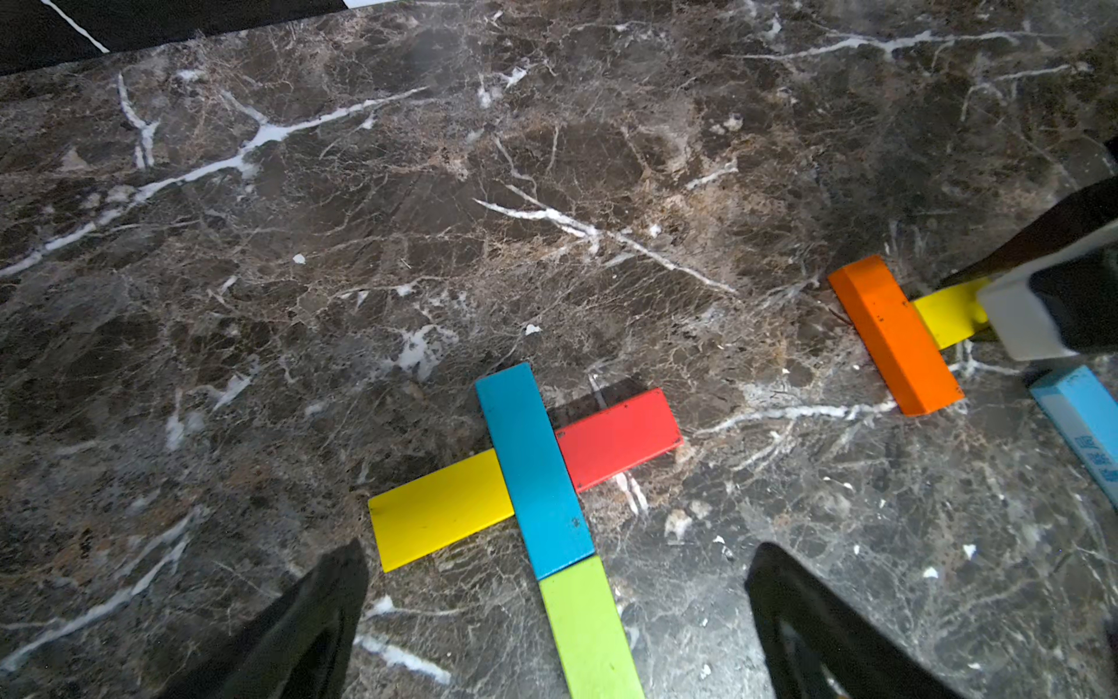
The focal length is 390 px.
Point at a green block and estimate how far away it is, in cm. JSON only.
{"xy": [590, 629], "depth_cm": 16.9}
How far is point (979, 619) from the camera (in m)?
0.200
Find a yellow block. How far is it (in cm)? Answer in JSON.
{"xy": [441, 512], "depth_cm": 17.7}
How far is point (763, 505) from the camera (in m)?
0.206
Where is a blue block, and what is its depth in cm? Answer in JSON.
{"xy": [533, 465], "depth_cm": 18.6}
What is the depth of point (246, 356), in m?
0.202
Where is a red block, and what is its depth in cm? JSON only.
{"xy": [616, 440], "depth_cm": 19.4}
